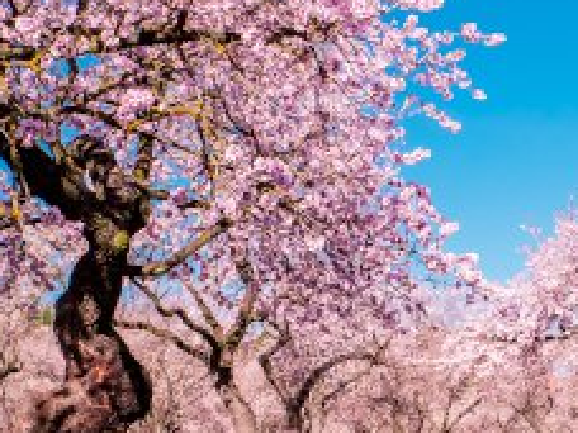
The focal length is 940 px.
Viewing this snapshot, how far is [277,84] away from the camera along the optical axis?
15550 mm

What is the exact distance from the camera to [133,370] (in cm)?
1665

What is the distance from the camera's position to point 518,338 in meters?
39.7

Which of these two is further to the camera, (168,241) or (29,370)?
(29,370)

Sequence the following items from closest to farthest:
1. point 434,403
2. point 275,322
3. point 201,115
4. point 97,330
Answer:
point 201,115
point 97,330
point 275,322
point 434,403

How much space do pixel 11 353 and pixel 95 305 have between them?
41286 millimetres

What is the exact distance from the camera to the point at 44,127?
14.4 meters

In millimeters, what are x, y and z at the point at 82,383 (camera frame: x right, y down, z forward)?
(-3223, 2706, 16286)

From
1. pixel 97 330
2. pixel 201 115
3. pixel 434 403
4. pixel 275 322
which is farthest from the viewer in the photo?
pixel 434 403

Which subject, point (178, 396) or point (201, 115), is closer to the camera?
point (201, 115)

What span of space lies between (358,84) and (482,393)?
188 ft

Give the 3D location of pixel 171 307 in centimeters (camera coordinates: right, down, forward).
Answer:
(-364, 295, 3200)

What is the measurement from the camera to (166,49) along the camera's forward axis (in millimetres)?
15450

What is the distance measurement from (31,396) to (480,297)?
7.43 metres

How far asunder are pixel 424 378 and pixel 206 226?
54889mm

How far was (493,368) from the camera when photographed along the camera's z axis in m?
41.6

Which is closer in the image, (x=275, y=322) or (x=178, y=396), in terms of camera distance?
(x=275, y=322)

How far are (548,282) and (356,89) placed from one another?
1060 inches

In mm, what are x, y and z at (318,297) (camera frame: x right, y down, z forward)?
(562, 1476, 17440)

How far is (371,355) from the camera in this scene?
4304 centimetres

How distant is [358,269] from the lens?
16626 mm

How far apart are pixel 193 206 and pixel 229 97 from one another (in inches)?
87.3

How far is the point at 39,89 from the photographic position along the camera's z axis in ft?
48.3
